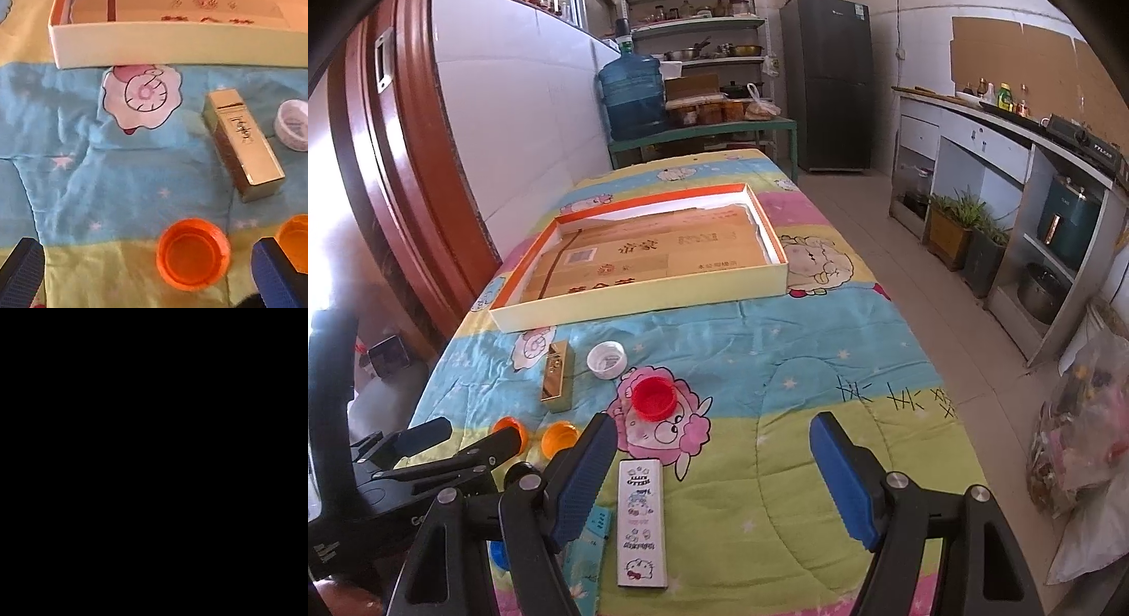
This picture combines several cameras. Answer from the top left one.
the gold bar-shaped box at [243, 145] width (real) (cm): 2.5
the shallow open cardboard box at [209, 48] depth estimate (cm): 19.8
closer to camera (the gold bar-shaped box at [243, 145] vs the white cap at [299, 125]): gold bar-shaped box
